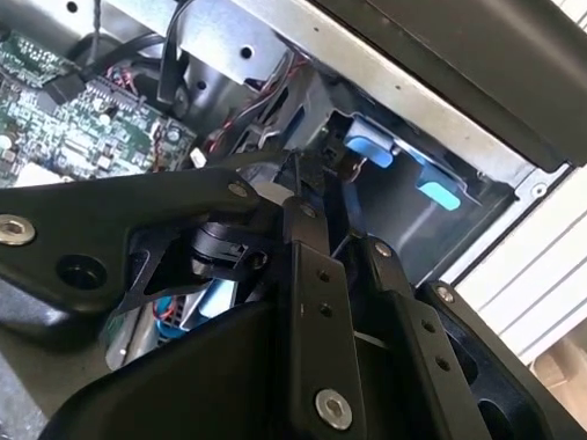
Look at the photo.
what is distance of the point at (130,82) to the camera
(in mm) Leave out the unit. 263
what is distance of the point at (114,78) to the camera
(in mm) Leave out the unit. 262
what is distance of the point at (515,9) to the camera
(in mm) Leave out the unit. 121
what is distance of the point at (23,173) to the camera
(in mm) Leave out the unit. 287
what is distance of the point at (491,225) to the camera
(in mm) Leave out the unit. 158
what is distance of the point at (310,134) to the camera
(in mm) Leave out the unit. 153
